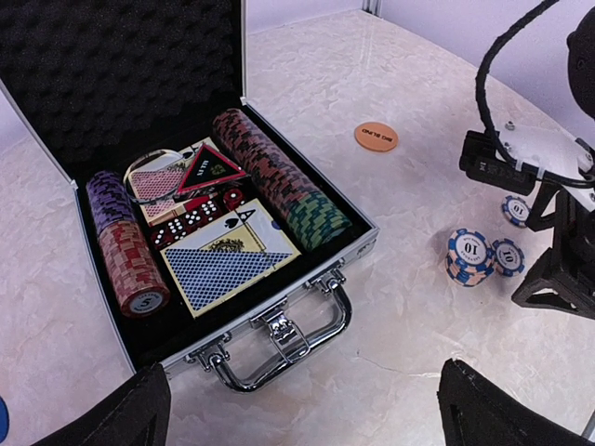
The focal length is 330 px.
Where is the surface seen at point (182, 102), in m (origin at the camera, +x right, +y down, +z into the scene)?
(-0.118, -0.122, 0.304)

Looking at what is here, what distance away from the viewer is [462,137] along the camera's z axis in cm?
35.8

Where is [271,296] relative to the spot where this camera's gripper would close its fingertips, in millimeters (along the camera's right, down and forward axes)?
(-19, -2, 120)

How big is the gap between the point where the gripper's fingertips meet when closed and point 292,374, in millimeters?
130

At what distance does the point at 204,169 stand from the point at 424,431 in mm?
269

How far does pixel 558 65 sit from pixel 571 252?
45.3 cm

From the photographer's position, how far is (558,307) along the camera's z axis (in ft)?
0.569

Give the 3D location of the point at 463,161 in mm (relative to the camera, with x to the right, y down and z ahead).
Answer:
(107, -40, 194)

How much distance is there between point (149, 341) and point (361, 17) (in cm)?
68.4

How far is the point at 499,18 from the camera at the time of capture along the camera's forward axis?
17.26 inches

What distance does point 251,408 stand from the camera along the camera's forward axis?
0.648 feet

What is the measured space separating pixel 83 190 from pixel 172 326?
0.539 ft

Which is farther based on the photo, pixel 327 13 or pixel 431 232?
pixel 327 13

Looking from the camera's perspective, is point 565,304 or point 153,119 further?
point 153,119

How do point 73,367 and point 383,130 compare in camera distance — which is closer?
point 73,367

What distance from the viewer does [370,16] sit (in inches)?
23.41

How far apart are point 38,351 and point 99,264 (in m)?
0.108

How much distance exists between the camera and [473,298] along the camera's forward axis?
0.793 ft

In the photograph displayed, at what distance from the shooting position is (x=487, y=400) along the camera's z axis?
0.064 m

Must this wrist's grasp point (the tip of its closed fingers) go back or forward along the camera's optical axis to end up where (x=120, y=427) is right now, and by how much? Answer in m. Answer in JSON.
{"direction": "back", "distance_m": 0.031}

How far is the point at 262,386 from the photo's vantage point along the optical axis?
0.204 meters

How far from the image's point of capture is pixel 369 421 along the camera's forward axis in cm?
19.2

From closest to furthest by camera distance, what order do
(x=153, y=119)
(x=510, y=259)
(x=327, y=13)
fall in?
1. (x=510, y=259)
2. (x=153, y=119)
3. (x=327, y=13)

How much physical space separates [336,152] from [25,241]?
356mm

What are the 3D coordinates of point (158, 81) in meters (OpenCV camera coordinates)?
(-0.128, -0.130, 0.262)

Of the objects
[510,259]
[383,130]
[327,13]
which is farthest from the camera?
[327,13]

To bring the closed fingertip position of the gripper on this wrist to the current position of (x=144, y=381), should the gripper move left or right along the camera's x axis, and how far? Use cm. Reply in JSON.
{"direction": "left", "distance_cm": 4.6}
